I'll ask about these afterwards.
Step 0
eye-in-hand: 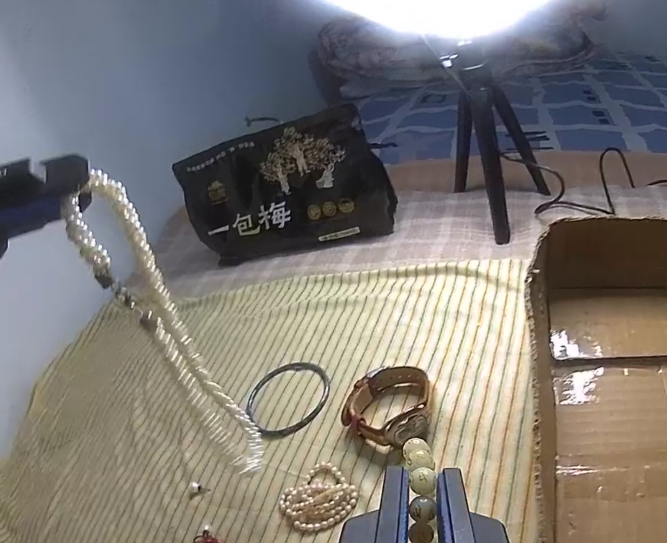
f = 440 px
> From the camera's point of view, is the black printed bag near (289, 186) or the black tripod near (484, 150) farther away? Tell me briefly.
the black printed bag
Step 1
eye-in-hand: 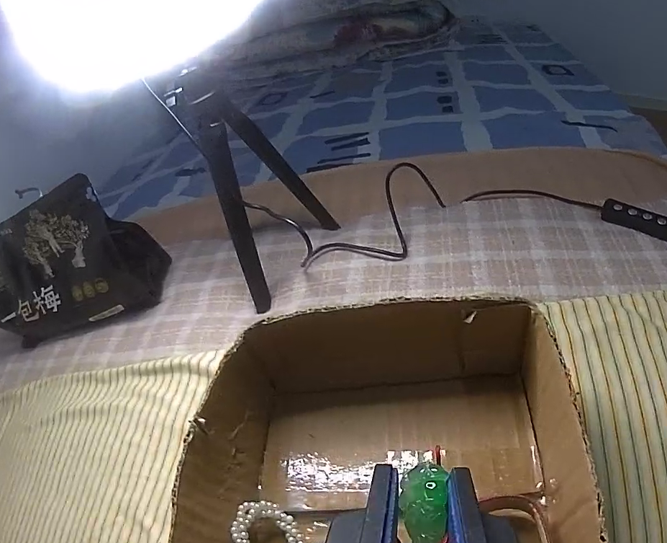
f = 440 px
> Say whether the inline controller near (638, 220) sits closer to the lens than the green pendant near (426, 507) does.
No
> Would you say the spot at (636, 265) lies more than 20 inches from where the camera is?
No
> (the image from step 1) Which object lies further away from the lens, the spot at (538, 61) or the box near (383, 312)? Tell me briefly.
The farther one is the spot at (538, 61).
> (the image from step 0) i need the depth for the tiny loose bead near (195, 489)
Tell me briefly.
It's about 11.5 inches away.
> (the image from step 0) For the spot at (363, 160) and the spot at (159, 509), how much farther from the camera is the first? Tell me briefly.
Close to 6.3 inches.
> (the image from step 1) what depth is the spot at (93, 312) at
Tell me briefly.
16.2 inches from the camera.
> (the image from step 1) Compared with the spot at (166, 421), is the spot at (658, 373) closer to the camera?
Yes
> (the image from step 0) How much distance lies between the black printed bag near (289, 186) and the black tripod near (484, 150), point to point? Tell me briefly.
Roughly 8.3 inches.
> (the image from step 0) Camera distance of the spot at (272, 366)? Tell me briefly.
Looks like 14.7 inches.
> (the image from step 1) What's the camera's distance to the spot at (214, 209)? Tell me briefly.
Somewhere near 20.8 inches.
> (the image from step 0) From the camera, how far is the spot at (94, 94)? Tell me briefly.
It's roughly 23.5 inches from the lens.
